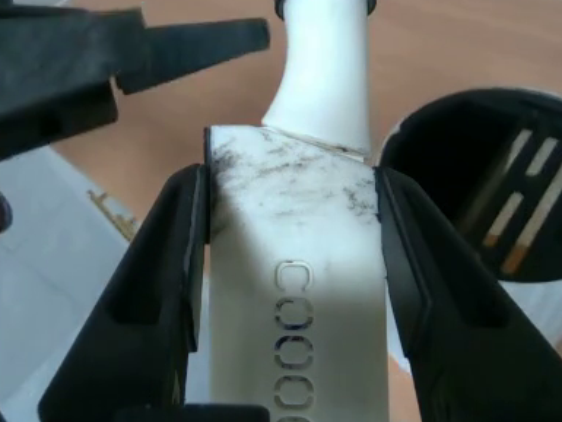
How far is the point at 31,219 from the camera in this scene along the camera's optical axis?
1.096m

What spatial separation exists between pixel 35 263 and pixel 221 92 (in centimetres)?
74.9

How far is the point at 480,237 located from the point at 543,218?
0.119ft

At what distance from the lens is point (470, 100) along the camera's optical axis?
1.017 ft

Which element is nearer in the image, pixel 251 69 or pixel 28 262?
pixel 251 69

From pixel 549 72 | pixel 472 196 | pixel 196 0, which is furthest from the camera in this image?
pixel 196 0

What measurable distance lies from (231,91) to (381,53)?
0.737 ft

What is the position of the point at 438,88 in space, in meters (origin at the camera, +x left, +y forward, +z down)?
(-0.202, 0.622, -0.158)

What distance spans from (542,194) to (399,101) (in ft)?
1.204

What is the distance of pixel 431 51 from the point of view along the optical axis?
2.175ft

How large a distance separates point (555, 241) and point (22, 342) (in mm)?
1328

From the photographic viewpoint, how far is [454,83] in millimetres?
622

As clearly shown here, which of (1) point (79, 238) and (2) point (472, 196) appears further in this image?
(1) point (79, 238)

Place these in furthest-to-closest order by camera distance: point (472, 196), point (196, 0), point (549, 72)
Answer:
point (196, 0) > point (549, 72) > point (472, 196)

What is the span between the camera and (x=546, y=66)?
1.977 feet

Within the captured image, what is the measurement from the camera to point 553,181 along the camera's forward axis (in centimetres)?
28.8

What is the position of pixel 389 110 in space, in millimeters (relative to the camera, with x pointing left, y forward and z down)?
(-138, 622, -130)

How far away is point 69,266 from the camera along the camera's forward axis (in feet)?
4.073

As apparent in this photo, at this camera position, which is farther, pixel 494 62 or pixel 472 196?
pixel 494 62

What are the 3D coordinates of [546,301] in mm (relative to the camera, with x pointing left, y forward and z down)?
(-138, 258, 47)

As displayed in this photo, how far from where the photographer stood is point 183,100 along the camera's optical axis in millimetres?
729

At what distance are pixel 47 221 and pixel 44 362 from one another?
1.506 ft

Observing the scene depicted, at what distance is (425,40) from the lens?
679 millimetres
